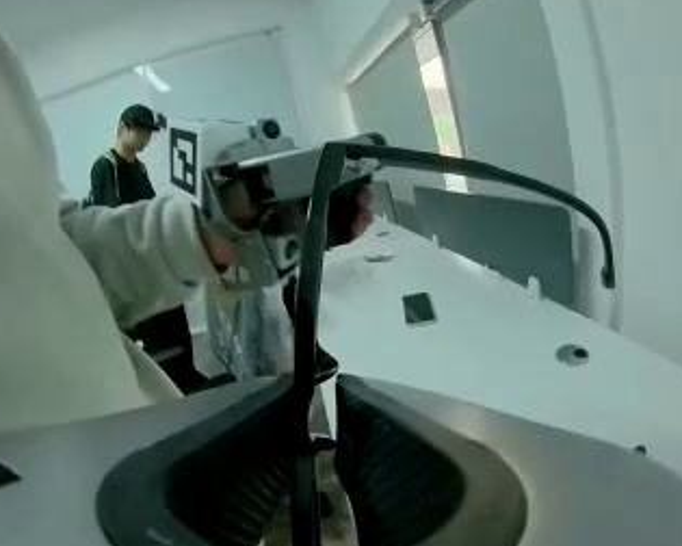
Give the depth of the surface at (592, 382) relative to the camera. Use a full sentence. The distance between the lens and the surface at (592, 382) is 504 millimetres.
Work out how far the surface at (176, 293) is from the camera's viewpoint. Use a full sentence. From the viewpoint of this photo, the surface at (176, 293) is 340 millimetres away.
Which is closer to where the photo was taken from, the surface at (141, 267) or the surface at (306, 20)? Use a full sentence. Looking at the surface at (141, 267) and the surface at (306, 20), the camera sits closer to the surface at (141, 267).
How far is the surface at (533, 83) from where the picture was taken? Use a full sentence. The distance between the lens and the surface at (533, 83) is 833 millimetres.
